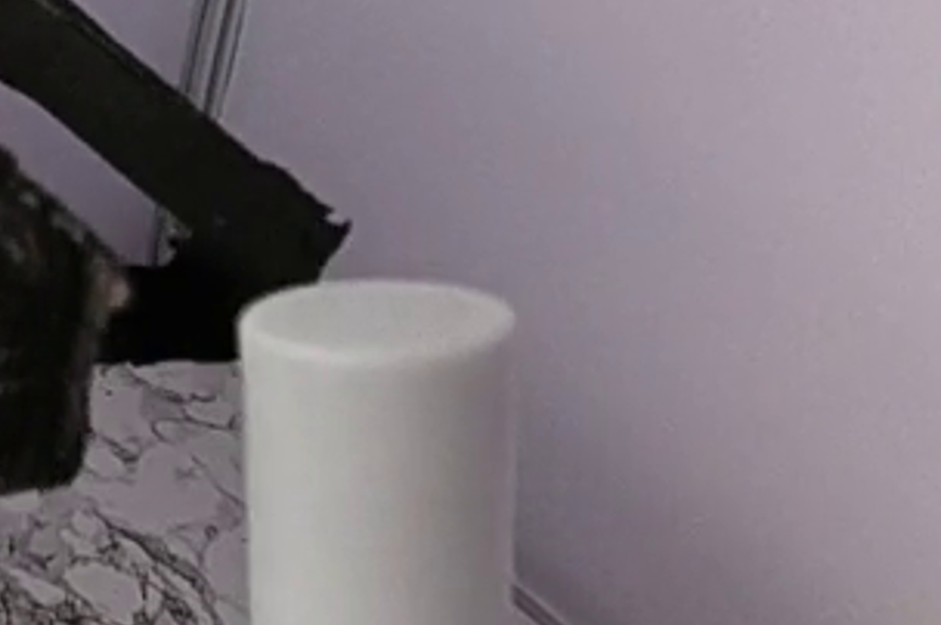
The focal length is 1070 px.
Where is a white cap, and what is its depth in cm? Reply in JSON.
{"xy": [379, 382], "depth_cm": 5.3}
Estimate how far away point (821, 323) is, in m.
0.57
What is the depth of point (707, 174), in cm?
61.3
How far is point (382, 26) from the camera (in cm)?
78.3
